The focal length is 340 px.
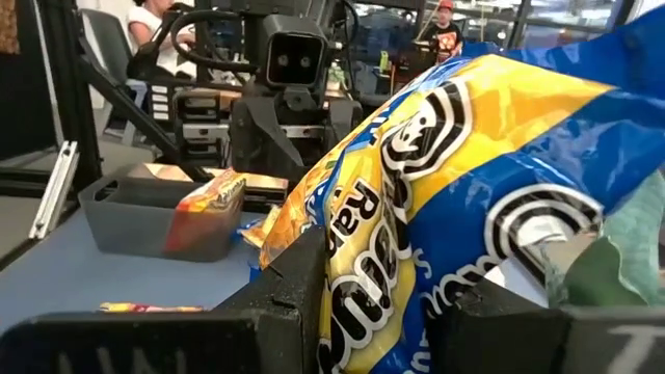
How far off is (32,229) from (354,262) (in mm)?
579

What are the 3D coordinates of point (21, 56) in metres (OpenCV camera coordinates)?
(-2.119, -0.871, 2.301)

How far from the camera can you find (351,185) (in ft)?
0.32

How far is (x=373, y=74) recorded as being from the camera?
3544 mm

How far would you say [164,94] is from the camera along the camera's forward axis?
1.57 m

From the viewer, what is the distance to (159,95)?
62.08 inches

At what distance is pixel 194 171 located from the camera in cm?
56.9

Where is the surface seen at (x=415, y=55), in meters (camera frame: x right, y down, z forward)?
(0.863, -1.305, 3.435)

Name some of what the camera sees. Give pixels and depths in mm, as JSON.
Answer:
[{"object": "grey bin", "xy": [126, 212], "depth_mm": 432}, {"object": "orange-red packet", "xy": [205, 209], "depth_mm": 432}, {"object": "yellow-and-blue noodle packet", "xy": [447, 177], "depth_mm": 73}, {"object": "worktop", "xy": [62, 274], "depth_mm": 411}]

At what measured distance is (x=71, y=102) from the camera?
0.50m

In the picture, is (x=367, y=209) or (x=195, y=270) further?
(x=195, y=270)

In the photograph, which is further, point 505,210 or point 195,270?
point 195,270

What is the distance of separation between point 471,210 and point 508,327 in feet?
0.09

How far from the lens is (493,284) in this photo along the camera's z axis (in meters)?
0.07

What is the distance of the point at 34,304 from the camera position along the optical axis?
36.5 centimetres

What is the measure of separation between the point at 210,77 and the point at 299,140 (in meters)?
1.54

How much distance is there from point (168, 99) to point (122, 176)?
3.896 ft

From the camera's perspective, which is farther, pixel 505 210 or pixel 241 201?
pixel 241 201
